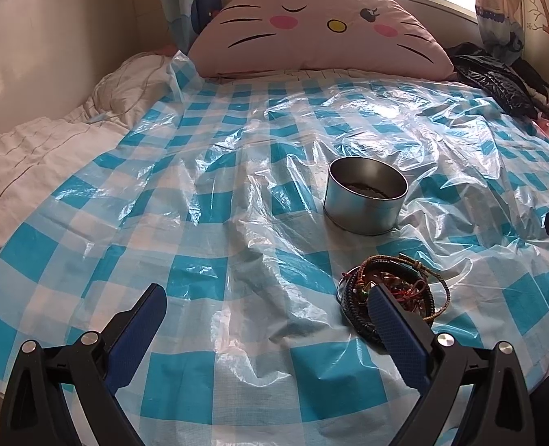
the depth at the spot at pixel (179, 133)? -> around 49.7 centimetres
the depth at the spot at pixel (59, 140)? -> around 29.7 centimetres
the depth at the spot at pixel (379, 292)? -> around 10.3 centimetres
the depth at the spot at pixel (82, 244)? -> around 21.4 centimetres
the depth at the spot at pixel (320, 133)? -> around 44.0 centimetres
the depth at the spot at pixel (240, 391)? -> around 13.7 centimetres
